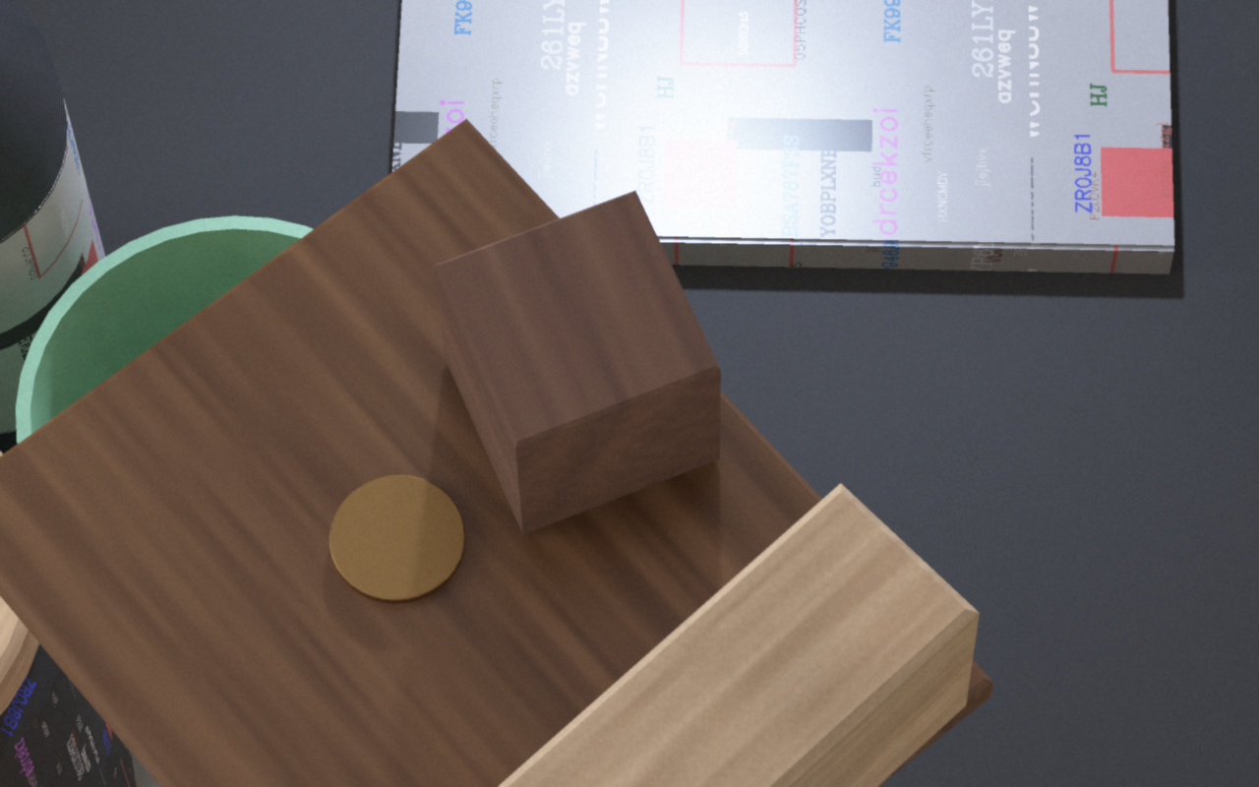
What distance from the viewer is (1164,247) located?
1014 mm

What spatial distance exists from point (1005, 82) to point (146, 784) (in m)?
0.25

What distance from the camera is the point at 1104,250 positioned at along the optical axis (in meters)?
1.01

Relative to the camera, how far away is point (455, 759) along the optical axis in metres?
0.66

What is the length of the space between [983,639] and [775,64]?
145mm

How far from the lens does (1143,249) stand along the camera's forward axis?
101.3 cm

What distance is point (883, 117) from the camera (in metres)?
1.03

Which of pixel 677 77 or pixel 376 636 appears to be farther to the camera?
pixel 677 77

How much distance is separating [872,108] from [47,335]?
0.688 ft

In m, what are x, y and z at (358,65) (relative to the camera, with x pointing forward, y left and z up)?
(1.050, 0.063, 0.077)

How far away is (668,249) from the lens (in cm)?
101.9

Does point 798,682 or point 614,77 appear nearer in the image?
point 798,682

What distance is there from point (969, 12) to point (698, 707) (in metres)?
0.45

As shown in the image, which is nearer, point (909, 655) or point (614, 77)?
point (909, 655)

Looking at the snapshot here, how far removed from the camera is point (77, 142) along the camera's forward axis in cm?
104.2

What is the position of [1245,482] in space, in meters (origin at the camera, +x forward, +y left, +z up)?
(1.001, -0.137, -0.020)

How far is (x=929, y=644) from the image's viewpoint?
0.62m
